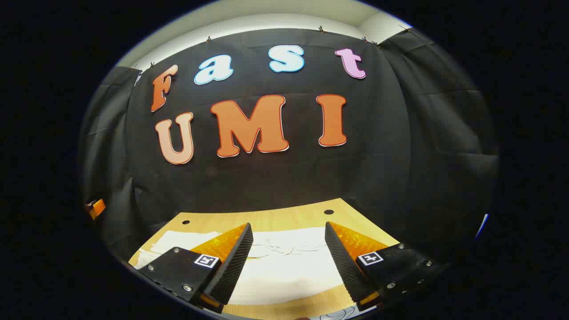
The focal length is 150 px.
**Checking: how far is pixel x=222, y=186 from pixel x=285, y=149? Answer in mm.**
438 millimetres.

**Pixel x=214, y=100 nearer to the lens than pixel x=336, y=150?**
Yep.

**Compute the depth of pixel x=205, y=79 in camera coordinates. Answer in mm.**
557 millimetres.

